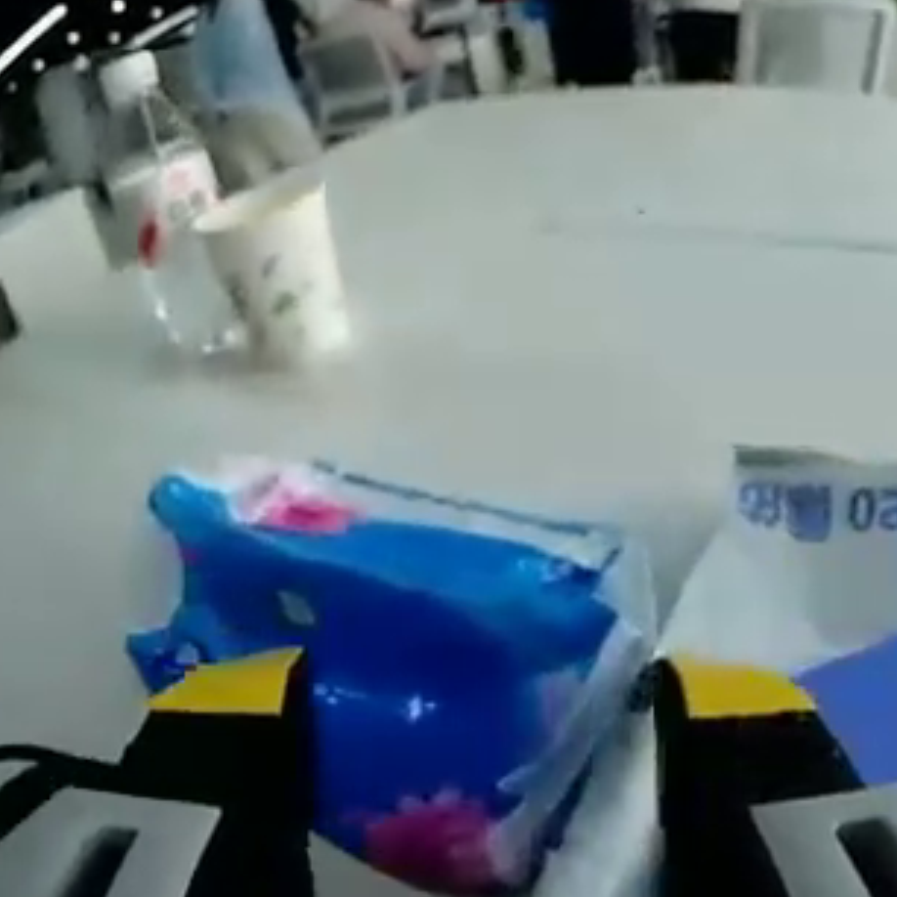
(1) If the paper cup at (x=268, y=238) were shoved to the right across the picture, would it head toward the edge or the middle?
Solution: the middle
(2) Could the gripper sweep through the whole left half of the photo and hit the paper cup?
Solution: yes
